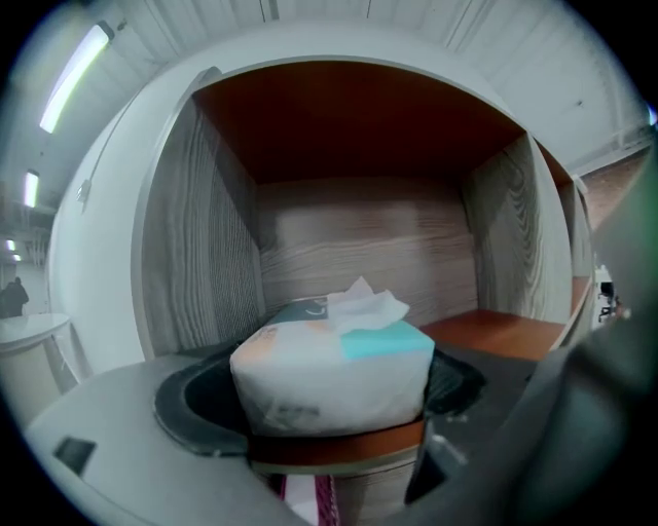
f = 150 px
<question>Point (448, 267) is how far from point (342, 164)? [cm] No need to be exact. Just the number.</question>
<answer>19</answer>
<question>Going by depth from the camera, is point (342, 164) the nearer one relative to point (228, 167)? (yes/no)</question>
<answer>no</answer>
<question>I need to know if point (448, 267) is closer than 9 centimeters to the camera. (yes/no)</question>
<answer>no</answer>
<question>Please compare point (336, 230) and point (244, 192) and say which is nearer to the camera.</question>
<answer>point (244, 192)</answer>
<question>what is distance of point (257, 255) to the camera
[cm] No need to be exact. Just the number.</question>
<answer>16</answer>
<question>What's the distance from my viewpoint to point (411, 209)? [cm] No need to be exact. Just the number.</question>
<answer>18</answer>
<question>What's the as-the-crow-flies distance from point (257, 255) to point (336, 230)? [cm] No need to be exact. Just the number.</question>
<answer>9</answer>
